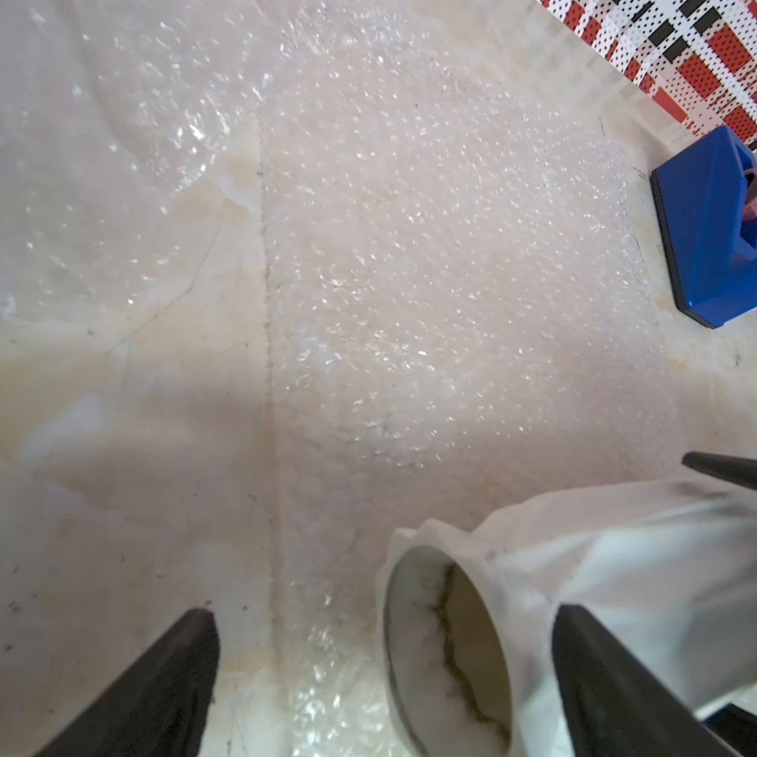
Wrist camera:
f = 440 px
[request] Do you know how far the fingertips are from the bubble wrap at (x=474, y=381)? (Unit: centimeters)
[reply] 14.4 cm
